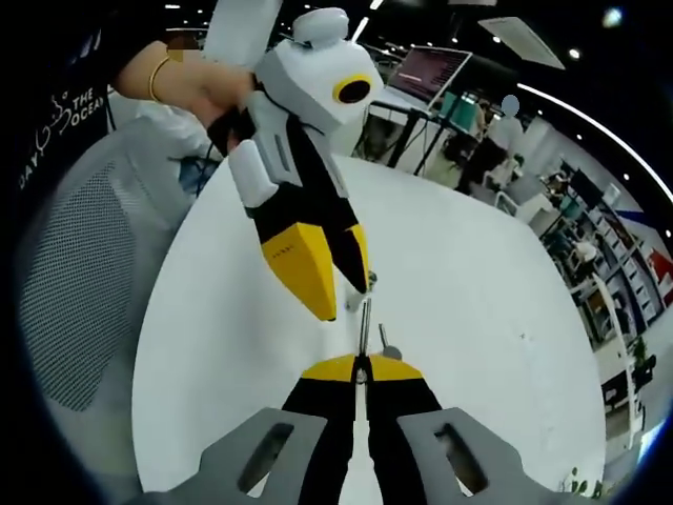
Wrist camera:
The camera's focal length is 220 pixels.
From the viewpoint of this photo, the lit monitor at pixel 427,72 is 476 mm away.
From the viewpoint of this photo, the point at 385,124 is 1881 mm away.
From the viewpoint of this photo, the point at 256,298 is 223 mm away.
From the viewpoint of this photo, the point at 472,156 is 2103 mm away.
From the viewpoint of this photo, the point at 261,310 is 216 mm away.
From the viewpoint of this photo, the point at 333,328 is 231 mm away.
